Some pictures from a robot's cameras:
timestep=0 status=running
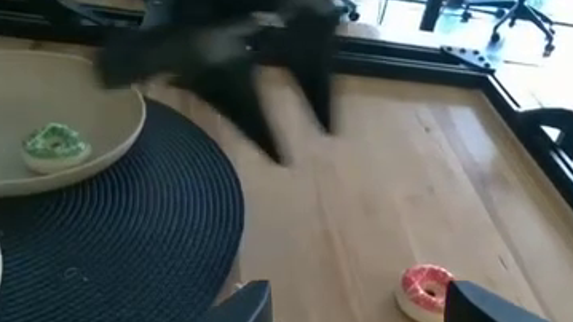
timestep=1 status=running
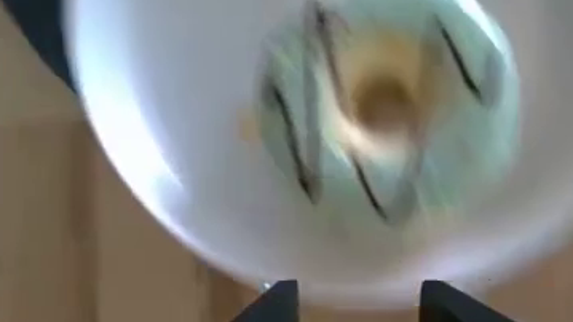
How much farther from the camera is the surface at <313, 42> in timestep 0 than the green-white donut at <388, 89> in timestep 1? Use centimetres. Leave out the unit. 16.3
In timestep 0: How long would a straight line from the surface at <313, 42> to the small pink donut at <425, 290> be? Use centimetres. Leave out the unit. 18.0
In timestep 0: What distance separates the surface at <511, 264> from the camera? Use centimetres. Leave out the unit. 40.6
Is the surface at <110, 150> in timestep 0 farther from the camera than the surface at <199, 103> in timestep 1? Yes.
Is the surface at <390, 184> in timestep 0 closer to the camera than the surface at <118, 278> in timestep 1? No.
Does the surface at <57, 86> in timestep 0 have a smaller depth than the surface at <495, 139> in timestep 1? No.
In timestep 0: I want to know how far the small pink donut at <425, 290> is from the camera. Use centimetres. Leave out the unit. 34.5
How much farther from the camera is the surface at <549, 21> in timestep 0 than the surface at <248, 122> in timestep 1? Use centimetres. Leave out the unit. 345.3
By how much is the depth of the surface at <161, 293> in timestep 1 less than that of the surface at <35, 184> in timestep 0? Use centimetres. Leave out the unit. 17.1
